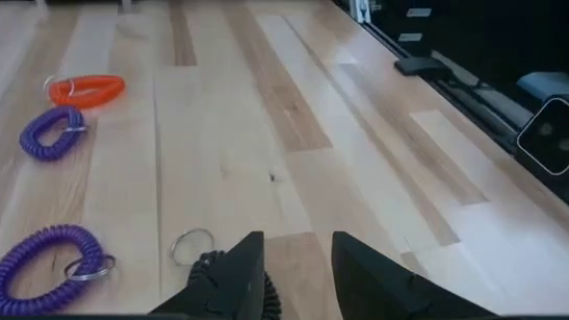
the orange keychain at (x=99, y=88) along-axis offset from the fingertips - 22 centimeters
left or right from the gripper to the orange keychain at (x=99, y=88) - left
